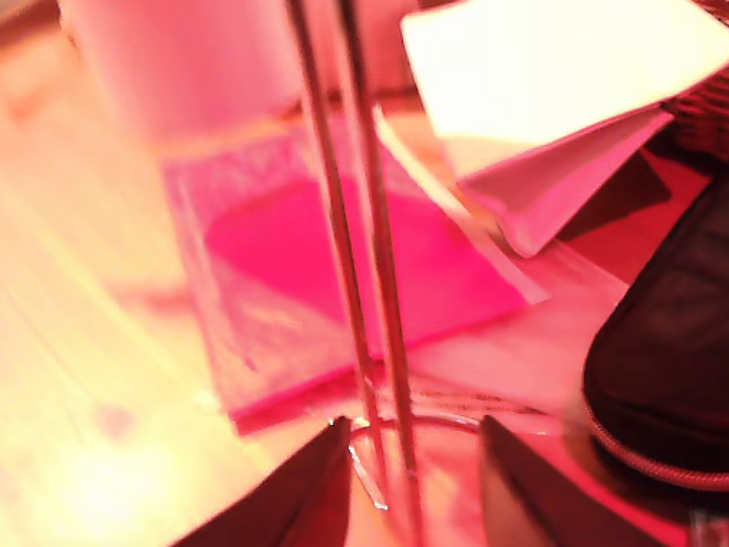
**Question:** Please report the distance between the lens and pixel x=292, y=79.
**Answer:** The camera is separated from pixel x=292, y=79 by 38.2 centimeters.

**Question:** how far is pixel x=579, y=19 from pixel x=83, y=386 in real life
**Answer:** The distance of pixel x=83, y=386 from pixel x=579, y=19 is about 34.3 centimeters.

**Question:** Compare the depth of pixel x=148, y=491 and pixel x=459, y=91; which is closer to the camera?
**Answer:** Between pixel x=148, y=491 and pixel x=459, y=91, the one that comes first in depth is pixel x=148, y=491.

**Question:** Could you estimate how far pixel x=703, y=263 is from the camera?
**Answer:** Looking through the camera, pixel x=703, y=263 is about 26.3 centimeters away.

